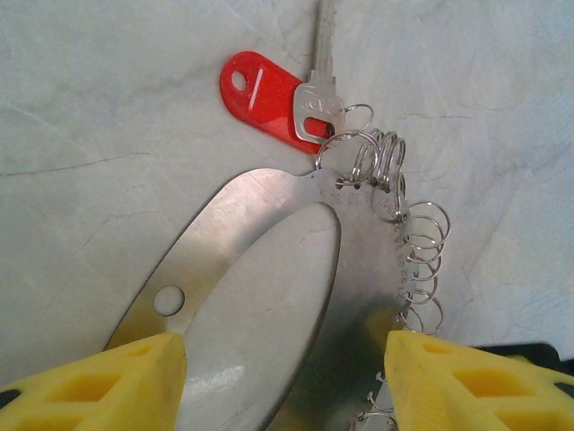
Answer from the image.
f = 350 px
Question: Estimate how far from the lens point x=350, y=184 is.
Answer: 143 mm

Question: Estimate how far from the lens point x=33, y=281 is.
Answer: 82 mm

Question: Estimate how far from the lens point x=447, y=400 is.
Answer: 61 mm

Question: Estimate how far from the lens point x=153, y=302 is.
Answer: 100 mm

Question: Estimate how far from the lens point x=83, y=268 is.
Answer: 88 mm

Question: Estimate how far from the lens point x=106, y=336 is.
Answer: 93 mm

